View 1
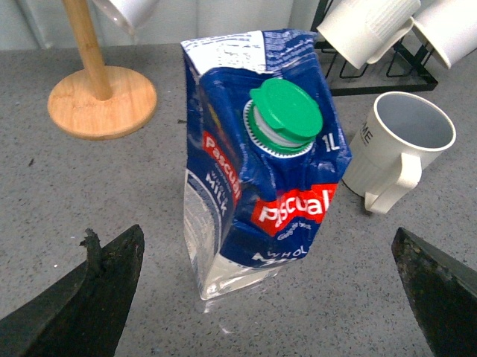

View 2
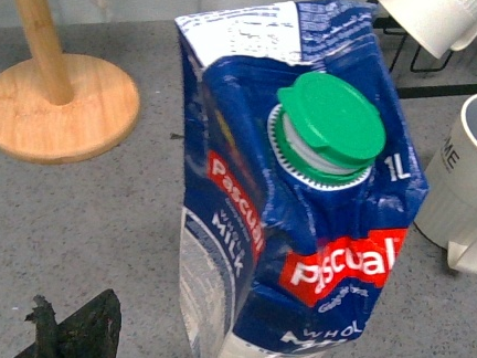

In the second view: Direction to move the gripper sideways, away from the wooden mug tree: right.
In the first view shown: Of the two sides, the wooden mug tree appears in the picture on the left.
